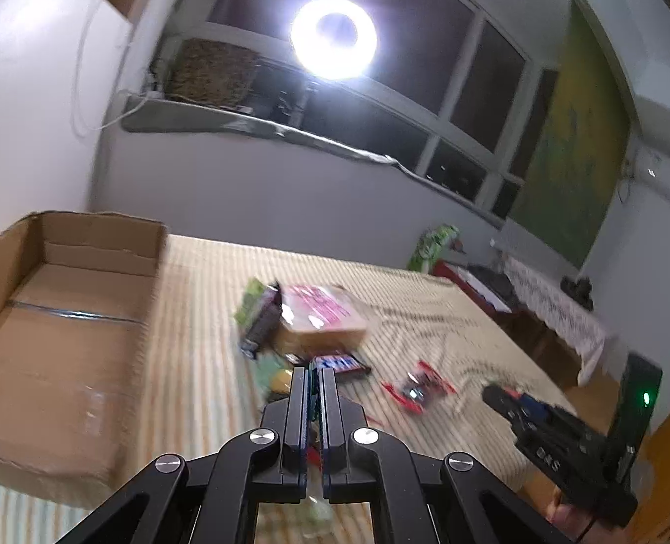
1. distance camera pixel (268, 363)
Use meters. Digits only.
0.248
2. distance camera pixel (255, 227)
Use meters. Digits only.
0.859
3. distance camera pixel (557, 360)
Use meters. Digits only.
1.221
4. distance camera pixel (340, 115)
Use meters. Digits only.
1.497
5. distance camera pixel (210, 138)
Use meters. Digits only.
0.684
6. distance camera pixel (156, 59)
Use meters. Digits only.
0.937
